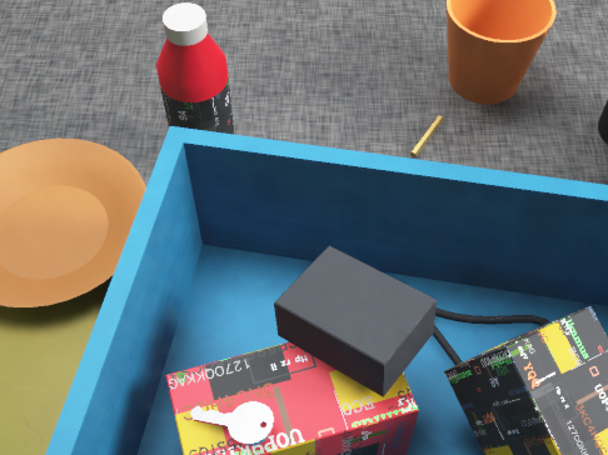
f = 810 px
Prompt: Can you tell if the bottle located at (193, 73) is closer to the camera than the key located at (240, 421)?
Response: no

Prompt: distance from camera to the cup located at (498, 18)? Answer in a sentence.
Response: Along the camera's viewing axis, the cup located at (498, 18) is 28.2 inches out.

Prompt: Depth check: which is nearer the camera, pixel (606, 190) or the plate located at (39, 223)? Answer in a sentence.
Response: Out of pixel (606, 190) and the plate located at (39, 223), closest to the camera is pixel (606, 190).

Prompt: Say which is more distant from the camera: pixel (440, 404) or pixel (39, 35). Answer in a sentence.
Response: Depth comparison of pixel (440, 404) and pixel (39, 35): the farther is pixel (39, 35).

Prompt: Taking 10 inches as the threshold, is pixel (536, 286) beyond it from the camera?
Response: yes

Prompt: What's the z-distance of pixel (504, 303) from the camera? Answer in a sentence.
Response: The image puts pixel (504, 303) at a depth of 23.2 inches.

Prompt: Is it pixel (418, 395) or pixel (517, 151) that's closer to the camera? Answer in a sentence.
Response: Of pixel (418, 395) and pixel (517, 151), the lower depth value goes to pixel (418, 395).

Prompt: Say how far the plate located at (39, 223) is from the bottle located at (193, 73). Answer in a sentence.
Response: As the crow flies, the plate located at (39, 223) to the bottle located at (193, 73) is 6.9 inches.

